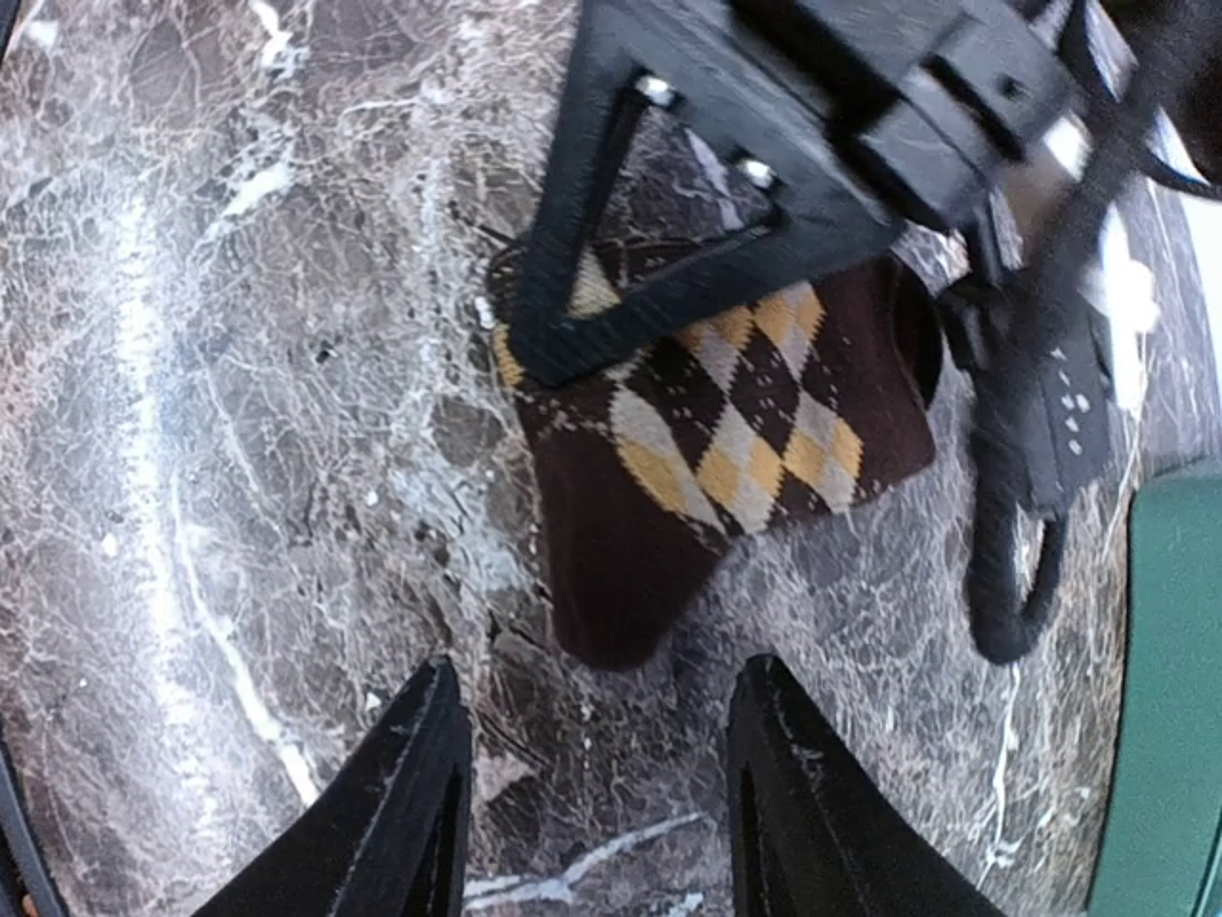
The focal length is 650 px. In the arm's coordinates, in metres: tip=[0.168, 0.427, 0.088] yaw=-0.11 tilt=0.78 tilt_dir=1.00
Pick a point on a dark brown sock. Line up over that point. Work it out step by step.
Dark brown sock: pixel (778, 411)
Going straight down, the gripper lands at: (474, 611)
Gap right in the picture ≈ 0.077 m
Gap up in the picture ≈ 0.050 m
Picture right, in the arm's axes = (cos(yaw), sin(yaw)) = (cos(-0.11), sin(-0.11)) = (0.994, -0.110)
Picture up, in the arm's axes = (-sin(yaw), cos(yaw)) = (0.110, 0.994)
Move = gap right × picture right + gap up × picture up = 0.077 × (0.994, -0.110) + 0.050 × (0.110, 0.994) = (0.082, 0.041) m
New position = tip + move = (0.168, 0.427) + (0.082, 0.041) = (0.250, 0.468) m
Length of the move = √(0.082² + 0.041²) = 0.092 m
Lined up to begin with (within 0.02 m)? 0.092 ≥ 0.02, so no
